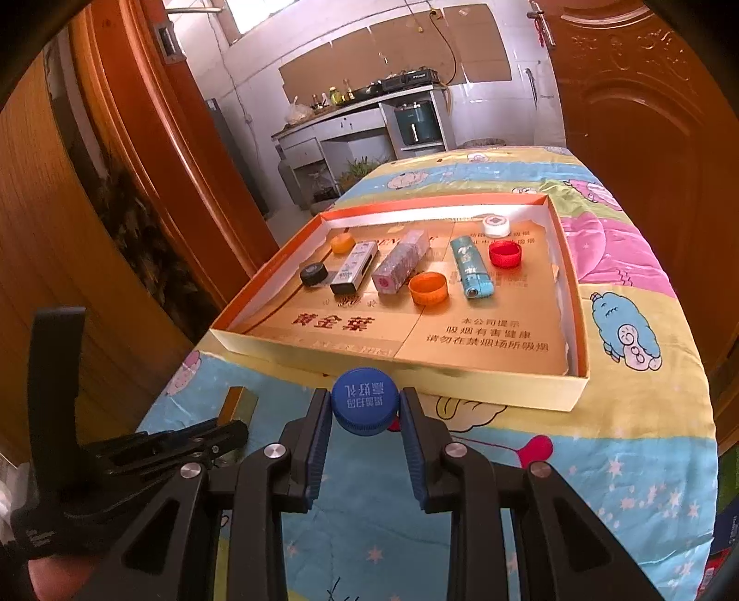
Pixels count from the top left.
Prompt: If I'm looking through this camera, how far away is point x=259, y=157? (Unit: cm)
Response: roughly 238.6 cm

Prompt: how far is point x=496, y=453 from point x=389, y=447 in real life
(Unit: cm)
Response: roughly 6.0 cm

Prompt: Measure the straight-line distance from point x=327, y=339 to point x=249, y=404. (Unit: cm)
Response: roughly 8.0 cm

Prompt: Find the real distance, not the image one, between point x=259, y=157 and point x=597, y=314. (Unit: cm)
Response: roughly 306.2 cm

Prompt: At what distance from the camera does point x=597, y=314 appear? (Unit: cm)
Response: roughly 15.7 cm

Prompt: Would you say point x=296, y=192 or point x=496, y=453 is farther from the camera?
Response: point x=296, y=192

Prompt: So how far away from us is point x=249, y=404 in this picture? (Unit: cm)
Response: roughly 20.0 cm

